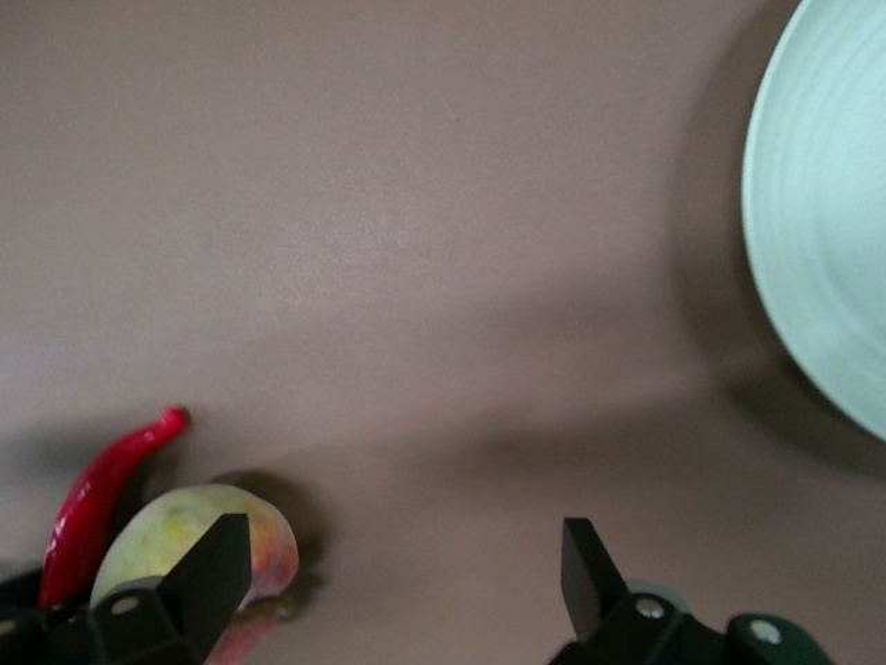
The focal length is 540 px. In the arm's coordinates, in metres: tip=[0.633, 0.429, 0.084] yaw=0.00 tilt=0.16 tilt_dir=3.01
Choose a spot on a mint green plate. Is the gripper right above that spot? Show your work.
Mint green plate: pixel (813, 187)
Going straight down, the gripper lands at: (450, 448)
Offset right in the image ≈ 0.144 m
Offset up in the image ≈ 0.111 m
Image right, in the arm's axes = (cos(yaw), sin(yaw)) = (cos(0.00), sin(0.00)) = (1.000, 0.000)
Image up, in the arm's axes = (-sin(yaw), cos(yaw)) = (0.000, 1.000)
Move = offset right · image right + offset up · image up = 0.144 · (1.000, 0.000) + 0.111 · (0.000, 1.000) = (0.144, 0.111) m
New position = tip + move = (0.633, 0.429) + (0.144, 0.111) = (0.777, 0.540) m
Length of the move = √(0.144² + 0.111²) = 0.182 m
Lined up (within 0.02 m)? 0.182 ≥ 0.02, so no
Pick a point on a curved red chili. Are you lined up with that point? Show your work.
Curved red chili: pixel (78, 546)
Going straight down, the gripper lands at: (450, 448)
Offset right in the image ≈ -0.173 m
Offset up in the image ≈ -0.047 m
Image right, in the arm's axes = (cos(yaw), sin(yaw)) = (cos(0.00), sin(0.00)) = (1.000, 0.000)
Image up, in the arm's axes = (-sin(yaw), cos(yaw)) = (0.000, 1.000)
Move = offset right · image right + offset up · image up = -0.173 · (1.000, 0.000) + (-0.047) · (0.000, 1.000) = (-0.173, -0.047) m
New position = tip + move = (0.633, 0.429) + (-0.173, -0.047) = (0.460, 0.382) m
Length of the move = √((-0.173)² + (-0.047)²) = 0.179 m
Lined up (within 0.02 m)? 0.179 ≥ 0.02, so no
